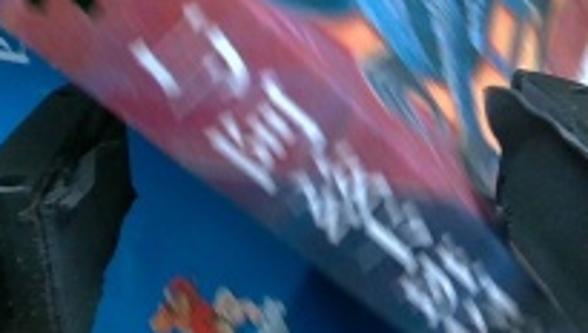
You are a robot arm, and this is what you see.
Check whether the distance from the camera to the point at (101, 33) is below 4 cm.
No
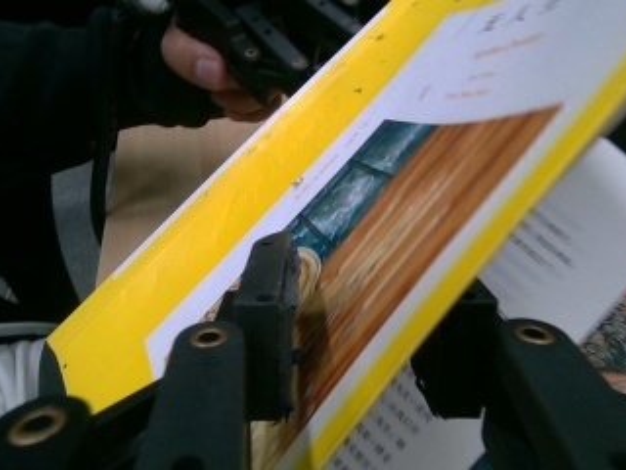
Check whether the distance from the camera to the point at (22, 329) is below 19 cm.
No
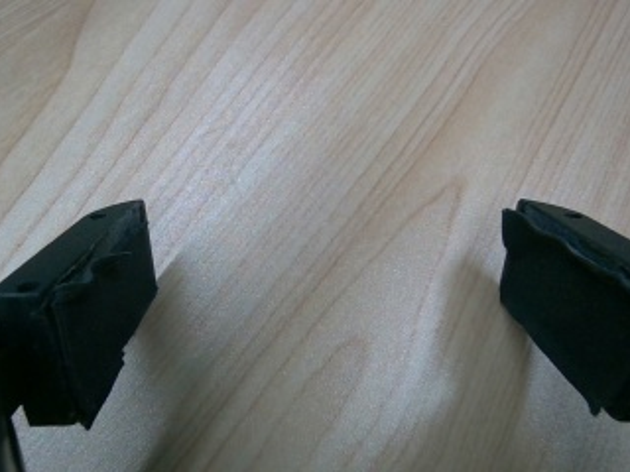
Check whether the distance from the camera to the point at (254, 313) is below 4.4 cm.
No
